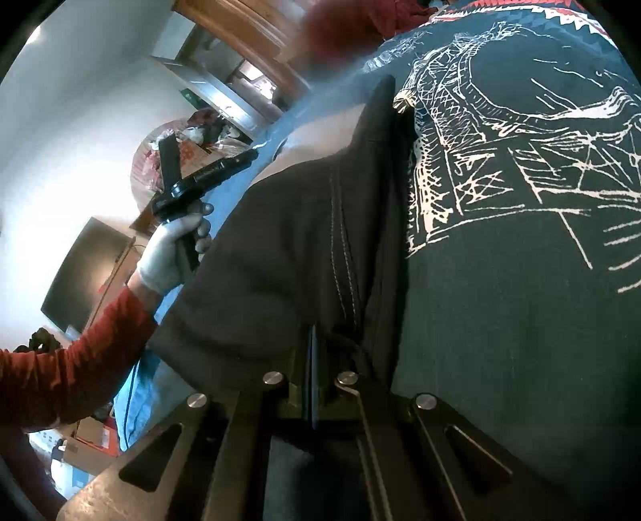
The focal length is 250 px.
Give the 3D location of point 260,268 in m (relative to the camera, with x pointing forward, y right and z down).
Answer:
(0.163, -0.038, -0.001)

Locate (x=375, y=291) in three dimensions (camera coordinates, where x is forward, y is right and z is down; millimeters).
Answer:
(112, 27, 10)

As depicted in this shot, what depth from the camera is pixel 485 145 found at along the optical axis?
9.5 centimetres

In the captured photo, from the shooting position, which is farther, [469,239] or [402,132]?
[402,132]

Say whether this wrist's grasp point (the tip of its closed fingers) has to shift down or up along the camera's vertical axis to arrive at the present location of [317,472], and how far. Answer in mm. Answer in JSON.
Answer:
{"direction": "down", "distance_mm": 48}

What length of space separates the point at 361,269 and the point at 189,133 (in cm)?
243.5

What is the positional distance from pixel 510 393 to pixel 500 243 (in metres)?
0.051

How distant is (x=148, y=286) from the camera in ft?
0.976

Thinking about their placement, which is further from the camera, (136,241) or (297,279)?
(136,241)

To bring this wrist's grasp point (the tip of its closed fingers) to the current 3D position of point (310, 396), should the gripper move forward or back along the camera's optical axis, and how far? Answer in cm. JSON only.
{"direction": "back", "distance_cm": 5.3}

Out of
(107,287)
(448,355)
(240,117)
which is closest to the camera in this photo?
(448,355)

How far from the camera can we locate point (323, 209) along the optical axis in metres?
0.160

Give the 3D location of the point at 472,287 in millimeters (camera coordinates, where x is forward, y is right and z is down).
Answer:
(74, 54, 6)

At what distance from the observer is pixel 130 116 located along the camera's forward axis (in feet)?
5.304

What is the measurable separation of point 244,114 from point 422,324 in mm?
2723

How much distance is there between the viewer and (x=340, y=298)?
119 mm

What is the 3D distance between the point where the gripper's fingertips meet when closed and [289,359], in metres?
0.038

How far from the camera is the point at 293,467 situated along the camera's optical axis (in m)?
0.084

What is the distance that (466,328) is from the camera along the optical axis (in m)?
0.070

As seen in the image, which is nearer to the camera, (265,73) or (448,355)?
(448,355)

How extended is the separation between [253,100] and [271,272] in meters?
2.941

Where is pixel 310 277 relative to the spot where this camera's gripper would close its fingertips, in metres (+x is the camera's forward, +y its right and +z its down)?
(0.014, -0.005, -0.032)

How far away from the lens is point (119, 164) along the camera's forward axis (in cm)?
157.2

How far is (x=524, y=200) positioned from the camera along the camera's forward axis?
0.067m

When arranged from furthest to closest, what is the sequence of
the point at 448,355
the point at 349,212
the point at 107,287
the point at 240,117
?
the point at 240,117
the point at 107,287
the point at 349,212
the point at 448,355

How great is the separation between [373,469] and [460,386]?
3.8 cm

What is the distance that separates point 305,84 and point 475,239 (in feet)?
6.859
